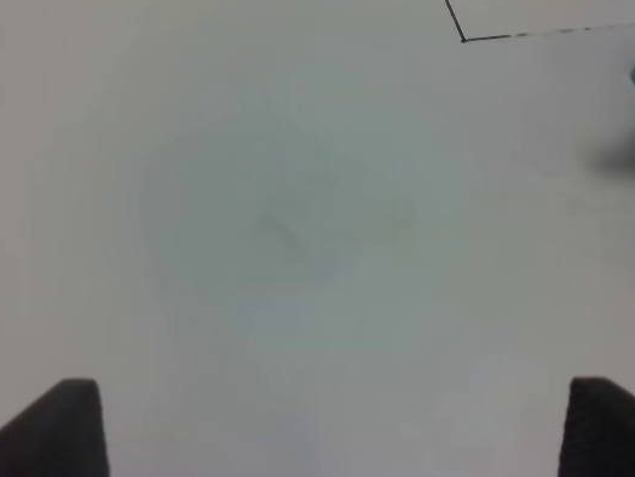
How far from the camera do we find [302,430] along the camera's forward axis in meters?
0.37

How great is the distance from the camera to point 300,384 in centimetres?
38.0

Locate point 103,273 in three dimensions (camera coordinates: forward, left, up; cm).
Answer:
(41.8, 12.1, -1.9)

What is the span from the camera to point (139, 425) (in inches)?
14.46

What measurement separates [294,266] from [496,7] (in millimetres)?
273

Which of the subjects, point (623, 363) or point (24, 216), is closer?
point (623, 363)

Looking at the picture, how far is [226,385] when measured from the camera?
1.246 ft

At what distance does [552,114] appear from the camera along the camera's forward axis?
1.605 ft

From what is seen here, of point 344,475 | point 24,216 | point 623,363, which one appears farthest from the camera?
point 24,216

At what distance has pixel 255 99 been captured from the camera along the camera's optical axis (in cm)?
49.6

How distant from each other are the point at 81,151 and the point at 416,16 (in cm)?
26.1

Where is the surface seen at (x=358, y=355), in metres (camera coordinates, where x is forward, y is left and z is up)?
(0.390, -0.022, -0.061)

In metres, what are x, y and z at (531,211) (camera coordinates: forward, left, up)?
(0.444, -0.128, 0.016)

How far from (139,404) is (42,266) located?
0.10 m

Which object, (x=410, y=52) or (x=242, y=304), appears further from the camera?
(x=410, y=52)

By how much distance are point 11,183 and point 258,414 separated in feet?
0.71

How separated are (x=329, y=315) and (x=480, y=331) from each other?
0.267ft

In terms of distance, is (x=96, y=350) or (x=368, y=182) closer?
(x=96, y=350)

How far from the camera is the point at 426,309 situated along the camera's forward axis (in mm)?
406

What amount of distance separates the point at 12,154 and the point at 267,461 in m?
0.26

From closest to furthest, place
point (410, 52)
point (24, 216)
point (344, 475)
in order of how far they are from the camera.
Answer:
point (344, 475) < point (24, 216) < point (410, 52)

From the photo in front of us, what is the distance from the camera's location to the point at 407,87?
0.50 m

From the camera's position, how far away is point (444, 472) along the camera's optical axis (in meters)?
0.36
